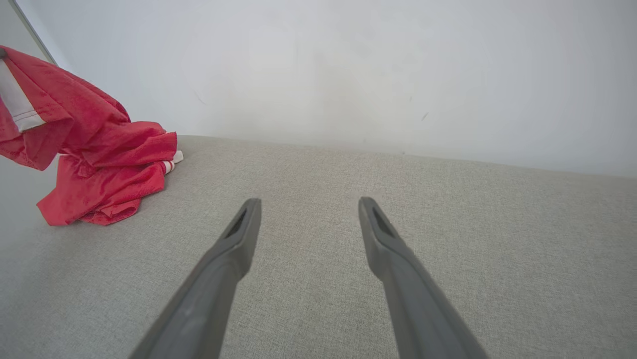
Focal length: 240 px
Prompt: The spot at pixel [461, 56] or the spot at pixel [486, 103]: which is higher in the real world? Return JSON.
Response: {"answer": "spot at pixel [461, 56]"}

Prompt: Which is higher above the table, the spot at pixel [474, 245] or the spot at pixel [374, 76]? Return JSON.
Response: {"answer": "spot at pixel [374, 76]"}

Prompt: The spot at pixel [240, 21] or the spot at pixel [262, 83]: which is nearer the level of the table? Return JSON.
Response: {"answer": "spot at pixel [262, 83]"}

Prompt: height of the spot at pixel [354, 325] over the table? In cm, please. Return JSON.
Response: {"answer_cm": 0.0}

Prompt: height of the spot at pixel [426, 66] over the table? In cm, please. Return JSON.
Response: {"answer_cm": 8.4}

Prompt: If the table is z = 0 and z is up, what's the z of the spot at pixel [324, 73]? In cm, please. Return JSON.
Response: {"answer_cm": 6.7}

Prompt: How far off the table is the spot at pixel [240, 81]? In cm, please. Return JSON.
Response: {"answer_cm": 4.8}

